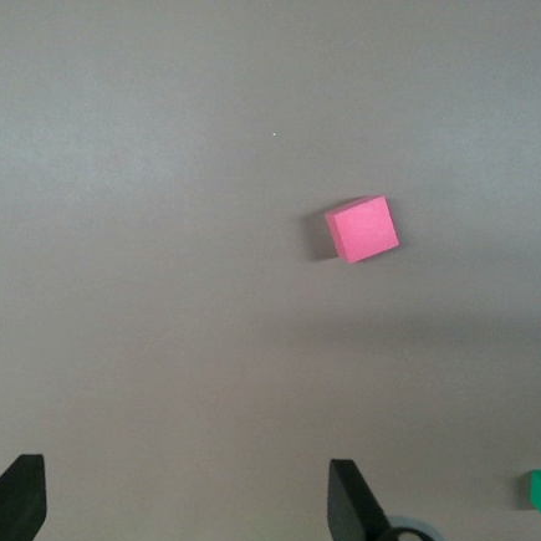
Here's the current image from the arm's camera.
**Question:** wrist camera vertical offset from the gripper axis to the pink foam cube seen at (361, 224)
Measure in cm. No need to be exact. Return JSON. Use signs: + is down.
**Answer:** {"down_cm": -12}

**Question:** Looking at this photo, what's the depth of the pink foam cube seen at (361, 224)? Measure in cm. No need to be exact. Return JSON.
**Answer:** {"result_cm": 54}

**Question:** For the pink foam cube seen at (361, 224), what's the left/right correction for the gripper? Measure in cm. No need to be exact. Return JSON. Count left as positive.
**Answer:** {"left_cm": -17}

